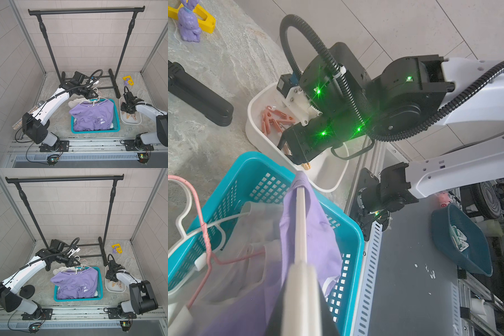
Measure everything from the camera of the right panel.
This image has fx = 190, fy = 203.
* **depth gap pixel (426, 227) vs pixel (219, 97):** 15.3 in
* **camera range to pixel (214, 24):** 15.7 in
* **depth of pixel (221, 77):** 15.1 in
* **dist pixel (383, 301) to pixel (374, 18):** 26.3 in
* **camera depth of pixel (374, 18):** 21.1 in
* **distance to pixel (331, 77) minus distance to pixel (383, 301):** -8.6 in
